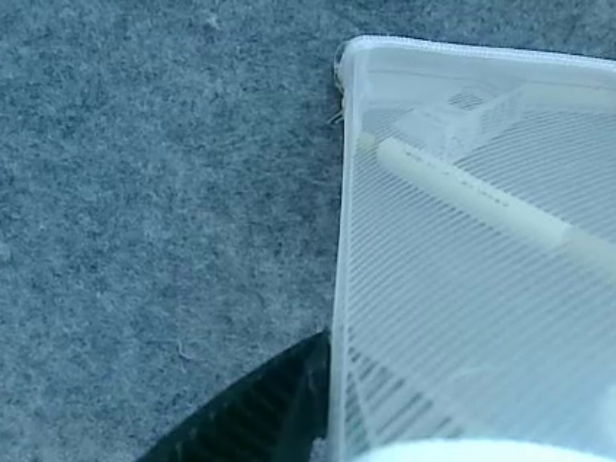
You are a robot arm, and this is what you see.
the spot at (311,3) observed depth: 0.26 meters
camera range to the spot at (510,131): 0.24 meters
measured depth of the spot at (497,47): 0.26 meters
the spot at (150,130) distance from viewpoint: 0.26 meters
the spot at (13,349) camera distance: 0.28 meters
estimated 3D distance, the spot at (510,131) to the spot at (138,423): 0.19 meters
